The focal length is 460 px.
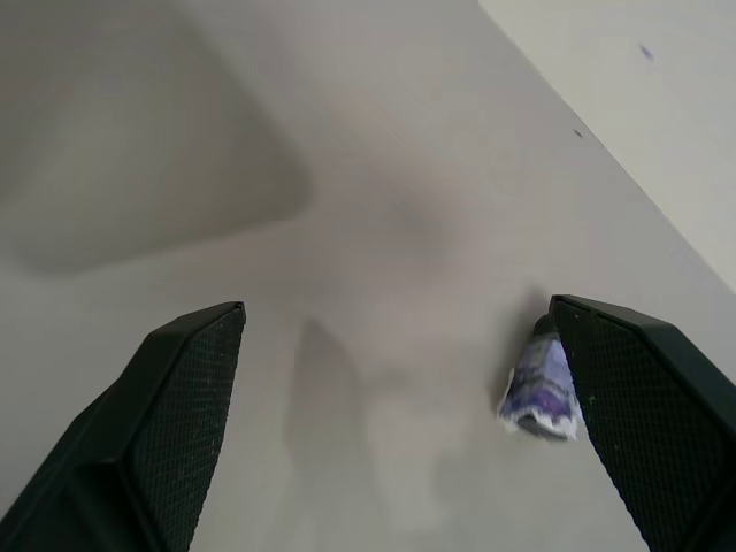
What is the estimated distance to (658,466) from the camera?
2.63 inches

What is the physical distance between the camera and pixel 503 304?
0.564ft

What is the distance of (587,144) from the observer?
0.214 meters

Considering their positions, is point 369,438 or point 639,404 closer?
point 639,404

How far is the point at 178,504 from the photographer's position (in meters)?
0.067

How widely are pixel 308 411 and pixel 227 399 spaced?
5.4 cm

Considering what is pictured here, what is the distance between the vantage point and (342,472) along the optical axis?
0.140 metres

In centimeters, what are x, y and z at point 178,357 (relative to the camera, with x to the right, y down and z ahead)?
(-2.8, 1.3, 7.0)

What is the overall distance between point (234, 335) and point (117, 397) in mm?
35

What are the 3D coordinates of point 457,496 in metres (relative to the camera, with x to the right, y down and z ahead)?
(0.031, 0.074, 0.149)

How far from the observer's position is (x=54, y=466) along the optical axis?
56 mm

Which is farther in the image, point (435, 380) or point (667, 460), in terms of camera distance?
point (435, 380)

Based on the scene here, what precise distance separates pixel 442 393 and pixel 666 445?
9.5cm

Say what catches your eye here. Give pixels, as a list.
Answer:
- small purplish scrap [539, 389]

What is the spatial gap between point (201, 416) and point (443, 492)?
10.2 centimetres

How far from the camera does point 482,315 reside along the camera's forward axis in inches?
6.63

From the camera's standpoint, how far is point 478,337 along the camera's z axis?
16.6 centimetres
